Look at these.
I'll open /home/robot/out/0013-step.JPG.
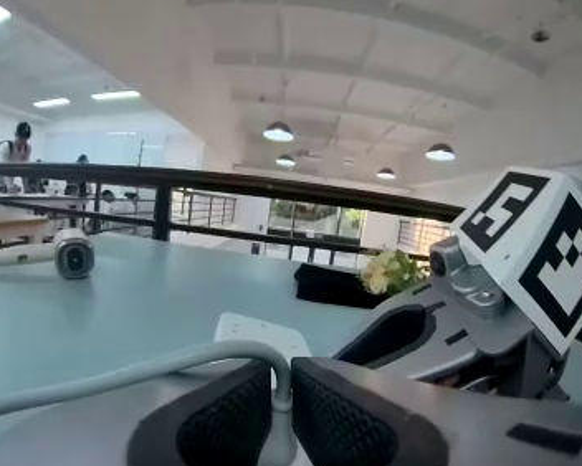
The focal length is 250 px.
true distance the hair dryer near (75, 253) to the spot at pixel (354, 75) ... 17.1 feet
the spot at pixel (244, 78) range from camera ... 15.8 feet
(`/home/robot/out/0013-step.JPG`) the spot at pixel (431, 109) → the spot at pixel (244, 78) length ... 14.0 feet
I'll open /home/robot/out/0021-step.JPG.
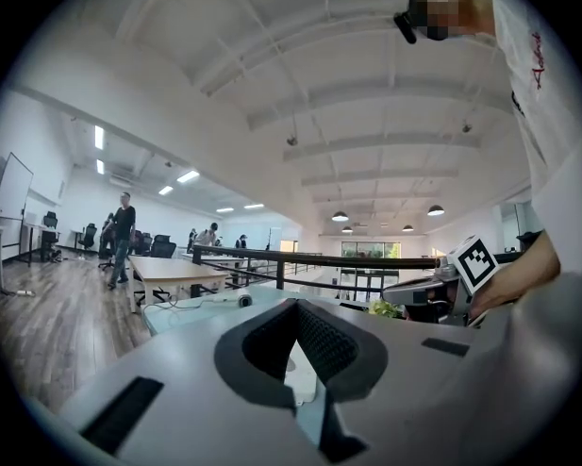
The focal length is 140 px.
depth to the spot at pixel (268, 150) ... 10.8 feet
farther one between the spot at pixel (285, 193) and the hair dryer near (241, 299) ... The spot at pixel (285, 193)
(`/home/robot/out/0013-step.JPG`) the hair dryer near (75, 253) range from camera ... 1.1 feet
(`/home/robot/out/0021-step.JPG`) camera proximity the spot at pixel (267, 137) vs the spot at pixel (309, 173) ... The spot at pixel (267, 137)
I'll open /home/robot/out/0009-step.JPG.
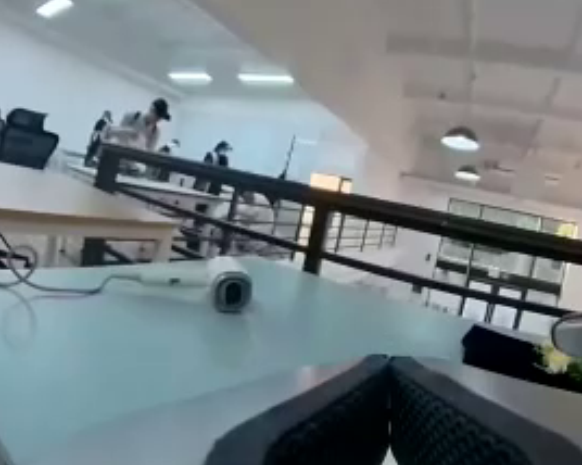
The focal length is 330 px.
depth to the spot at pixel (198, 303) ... 1.9 feet
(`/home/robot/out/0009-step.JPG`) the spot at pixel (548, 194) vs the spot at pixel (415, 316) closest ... The spot at pixel (415, 316)
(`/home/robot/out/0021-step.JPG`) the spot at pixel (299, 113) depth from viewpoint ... 7.2 feet
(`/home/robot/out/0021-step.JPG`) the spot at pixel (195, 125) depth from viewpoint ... 5.2 feet
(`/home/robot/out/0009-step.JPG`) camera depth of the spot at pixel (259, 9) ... 7.9 feet
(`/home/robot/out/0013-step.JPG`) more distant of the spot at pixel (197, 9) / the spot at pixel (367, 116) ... The spot at pixel (367, 116)
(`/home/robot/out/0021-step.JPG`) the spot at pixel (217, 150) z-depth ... 6.7 feet
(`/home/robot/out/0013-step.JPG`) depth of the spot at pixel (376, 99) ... 17.0 feet
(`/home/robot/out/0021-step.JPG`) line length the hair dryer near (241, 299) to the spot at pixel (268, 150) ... 11.9 feet
